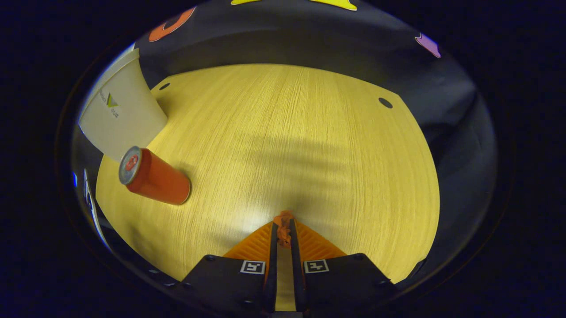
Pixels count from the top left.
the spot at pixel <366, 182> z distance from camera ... 21 cm.
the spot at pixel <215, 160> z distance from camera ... 21 cm.
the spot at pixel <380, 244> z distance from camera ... 16 cm.
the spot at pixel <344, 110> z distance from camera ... 29 cm.
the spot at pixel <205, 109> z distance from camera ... 26 cm.
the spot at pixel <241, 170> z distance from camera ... 20 cm.
